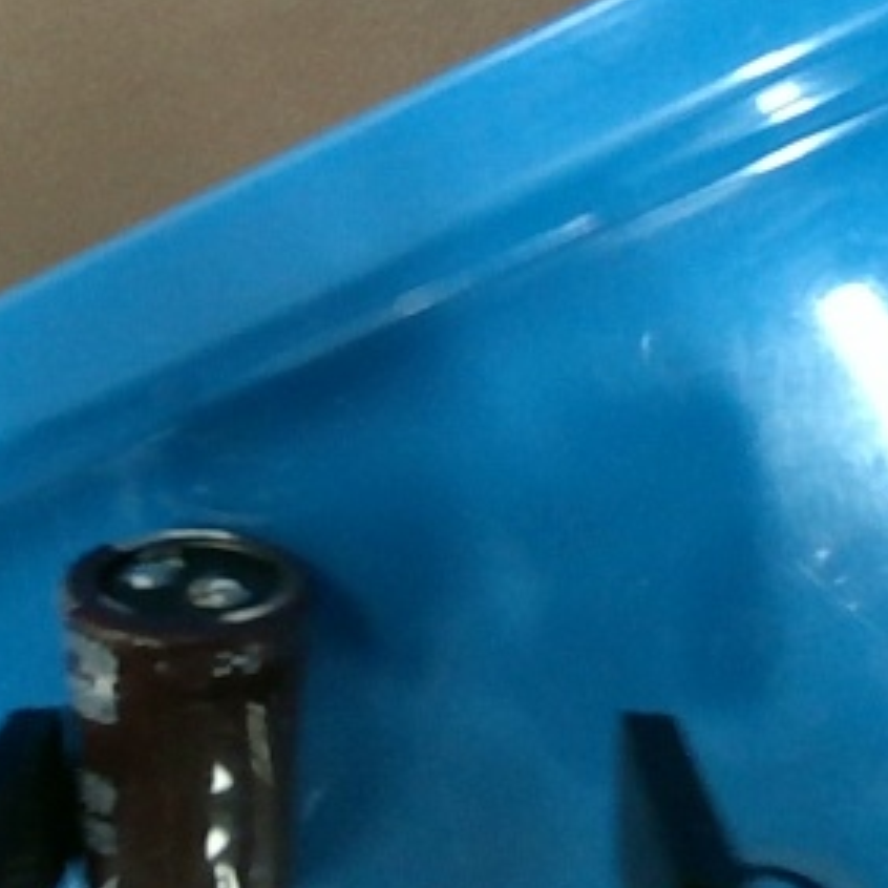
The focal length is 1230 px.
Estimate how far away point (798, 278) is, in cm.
14.4
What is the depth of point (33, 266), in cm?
15.5
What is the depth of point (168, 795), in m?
0.133
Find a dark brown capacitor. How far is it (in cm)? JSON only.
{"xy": [181, 804], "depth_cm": 13.4}
